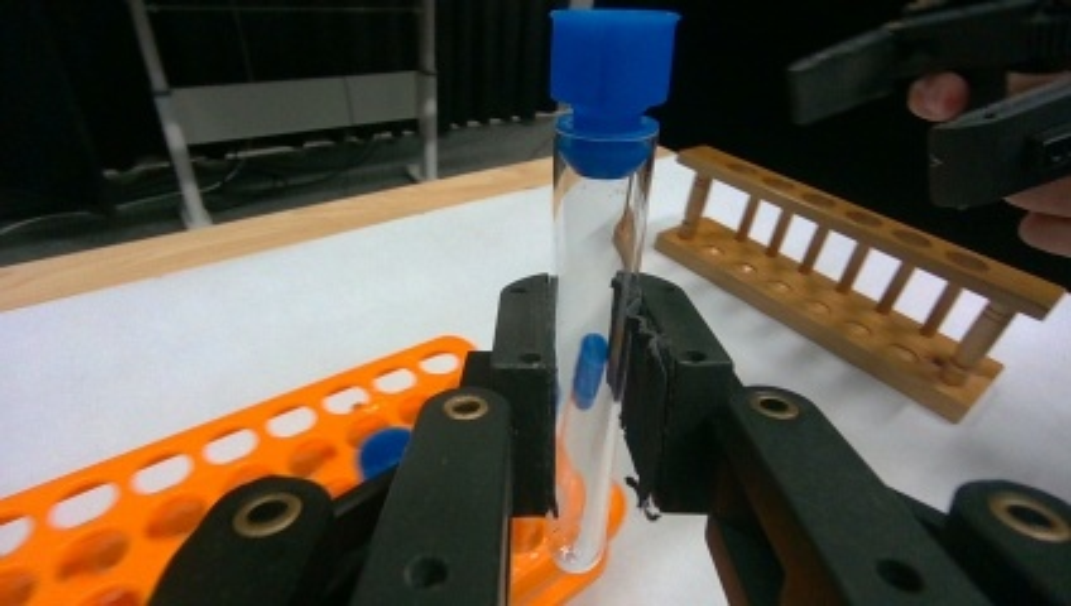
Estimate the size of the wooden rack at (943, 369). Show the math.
Physical size ~ 21.5 cm
Edge pixels: (683, 223), (992, 348)
Apparent size = sqrt((992 - 683)**2 + (348 - 223)**2) = 333 px
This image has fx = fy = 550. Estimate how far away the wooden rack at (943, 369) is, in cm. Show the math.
Distance = focal length * physical size / apparent size = 550 * 21.5 / 333 = 35.5 cm
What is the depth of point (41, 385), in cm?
28.0
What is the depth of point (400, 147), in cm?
224.5
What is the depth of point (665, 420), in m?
0.074
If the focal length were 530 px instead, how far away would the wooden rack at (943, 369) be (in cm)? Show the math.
Distance = focal length * physical size / apparent size = 530 * 21.5 / 333 = 34.2 cm
